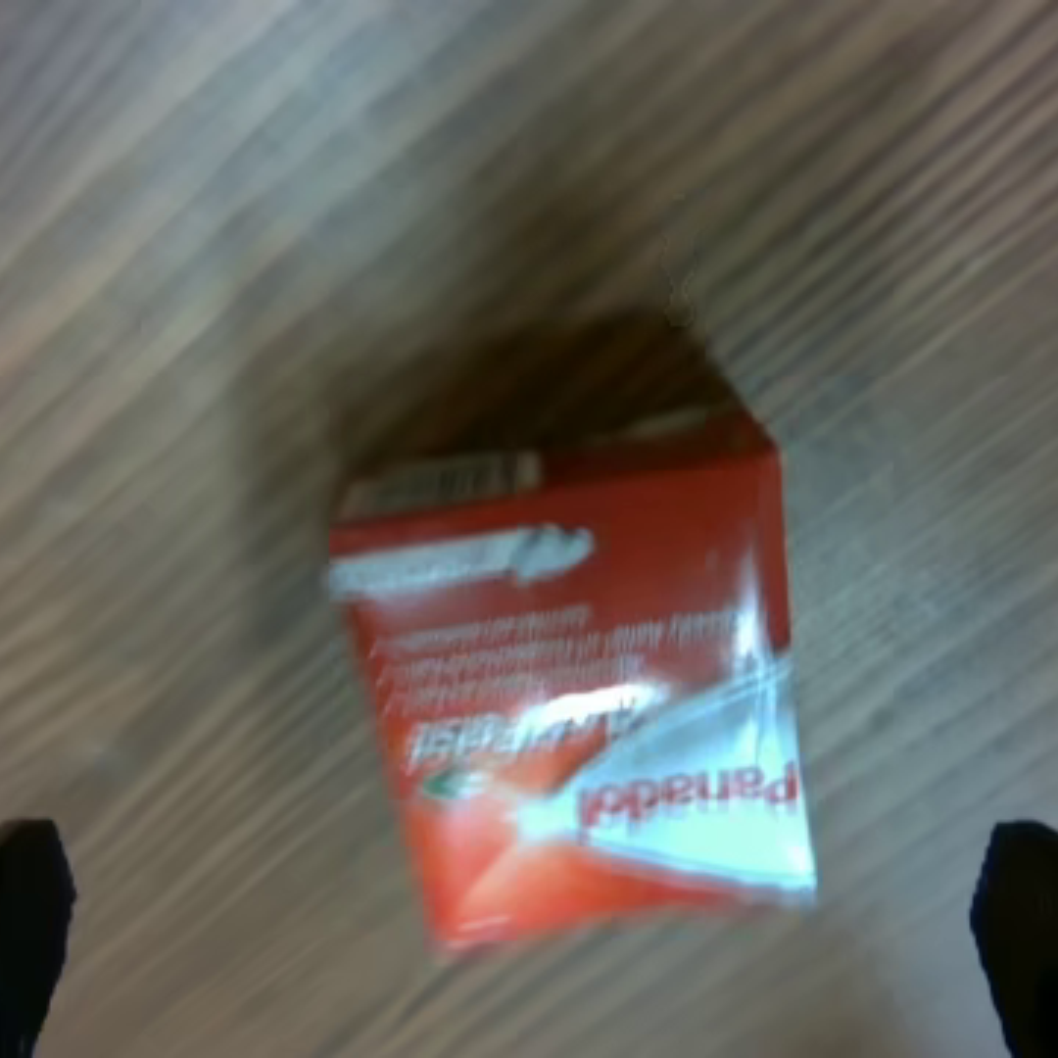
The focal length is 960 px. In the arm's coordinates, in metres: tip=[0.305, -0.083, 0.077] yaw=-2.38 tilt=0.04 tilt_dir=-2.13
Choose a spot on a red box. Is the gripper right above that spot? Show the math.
Red box: pixel (559, 577)
Where the gripper would land: (497, 607)
Gap right in the image ≈ 0.009 m
Gap up in the image ≈ 0.005 m
Image right, in the arm's axes = (cos(yaw), sin(yaw)) = (cos(-2.38), sin(-2.38)) = (-0.724, -0.690)
Image up, in the arm's axes = (-sin(yaw), cos(yaw)) = (0.690, -0.724)
Move = gap right × image right + gap up × image up = 0.009 × (-0.724, -0.690) + 0.005 × (0.690, -0.724) = (-0.003, -0.010) m
Goal = tip + move = (0.305, -0.083) + (-0.003, -0.010) = (0.302, -0.093) m
Distance to move = √((-0.003)² + (-0.010)²) = 0.010 m
Lined up (within 0.02 m)? 0.010 < 0.02, so yes
